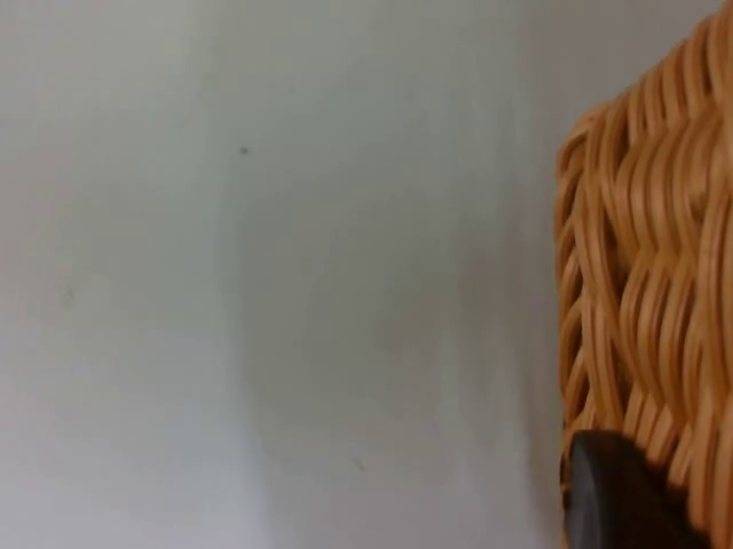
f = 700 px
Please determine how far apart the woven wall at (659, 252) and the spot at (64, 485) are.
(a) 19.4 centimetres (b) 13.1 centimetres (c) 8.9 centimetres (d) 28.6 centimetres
b
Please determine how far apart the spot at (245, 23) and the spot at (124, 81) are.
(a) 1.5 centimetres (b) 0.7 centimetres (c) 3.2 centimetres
c
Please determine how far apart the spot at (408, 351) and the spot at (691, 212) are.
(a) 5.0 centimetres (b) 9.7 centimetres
b
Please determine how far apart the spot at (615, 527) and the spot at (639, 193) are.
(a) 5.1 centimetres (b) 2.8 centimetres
a
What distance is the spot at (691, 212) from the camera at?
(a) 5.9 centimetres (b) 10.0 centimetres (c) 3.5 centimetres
b
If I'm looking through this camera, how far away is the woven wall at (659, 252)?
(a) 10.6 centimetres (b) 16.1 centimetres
a
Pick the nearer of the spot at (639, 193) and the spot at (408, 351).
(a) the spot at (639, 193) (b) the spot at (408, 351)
a
